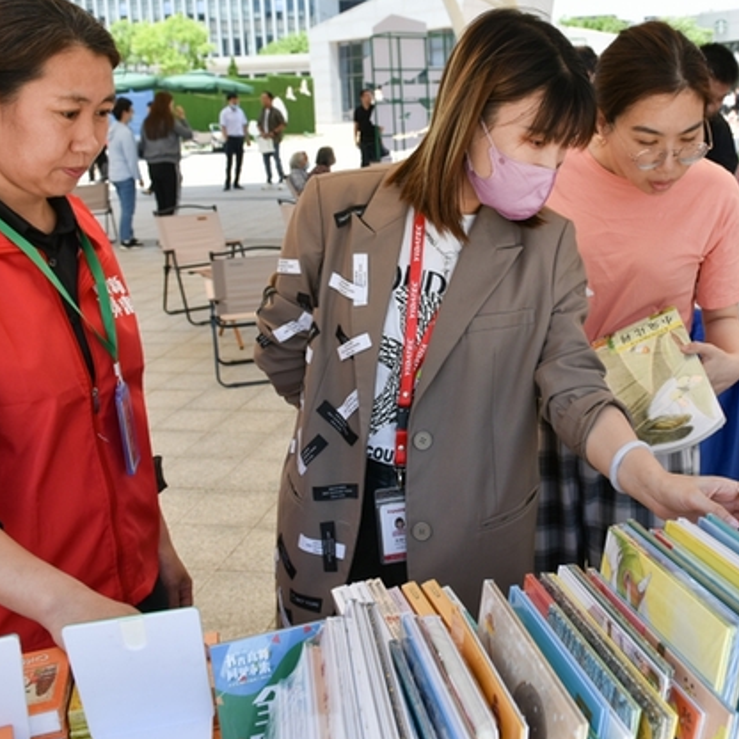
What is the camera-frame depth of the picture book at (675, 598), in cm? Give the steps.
Opposite edges: (605, 541), (729, 662)
Real size parallel to the image plane ≈ 18.5 cm
Apparent size = √((729 − 605)² + (662 − 541)²) = 173 px
Focal length ≈ 870 px
Depth = focal length × real size ÷ apparent size = 870 × 18.5 ÷ 173 = 93.0 cm
